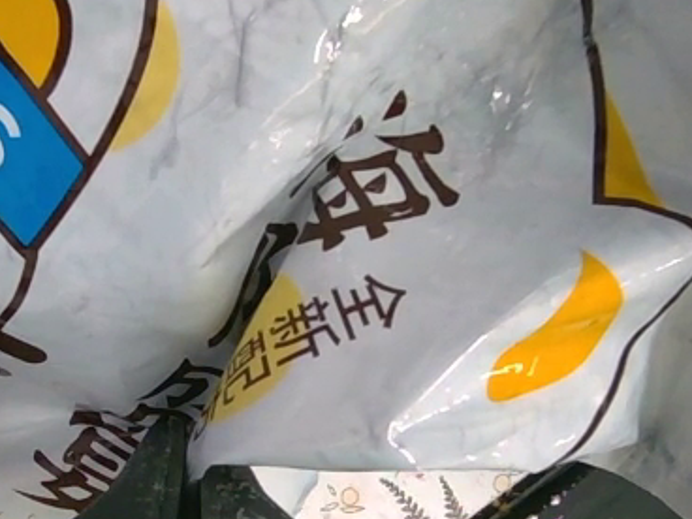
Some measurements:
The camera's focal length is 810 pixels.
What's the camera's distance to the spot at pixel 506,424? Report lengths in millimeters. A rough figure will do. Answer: 113
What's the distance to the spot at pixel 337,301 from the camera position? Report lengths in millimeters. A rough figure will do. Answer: 111
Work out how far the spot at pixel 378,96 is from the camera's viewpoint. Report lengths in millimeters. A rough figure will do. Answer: 112
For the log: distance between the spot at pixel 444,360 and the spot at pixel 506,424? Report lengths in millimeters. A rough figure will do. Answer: 14
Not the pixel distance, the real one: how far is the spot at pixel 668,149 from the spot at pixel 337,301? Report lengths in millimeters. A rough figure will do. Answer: 48
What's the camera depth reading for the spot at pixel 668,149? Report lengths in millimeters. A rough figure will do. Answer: 116
